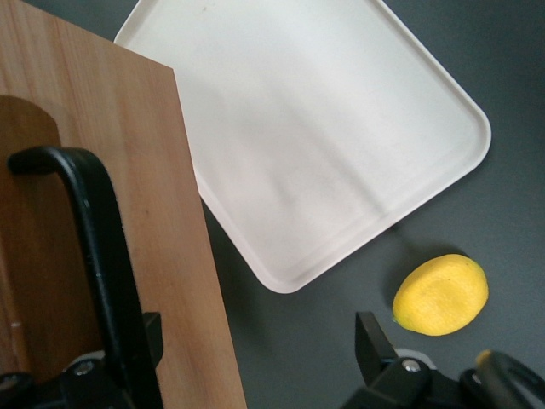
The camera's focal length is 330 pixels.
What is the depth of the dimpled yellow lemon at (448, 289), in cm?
28.1
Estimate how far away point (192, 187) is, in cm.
21.0
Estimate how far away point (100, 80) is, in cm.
16.5
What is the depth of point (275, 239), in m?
0.364
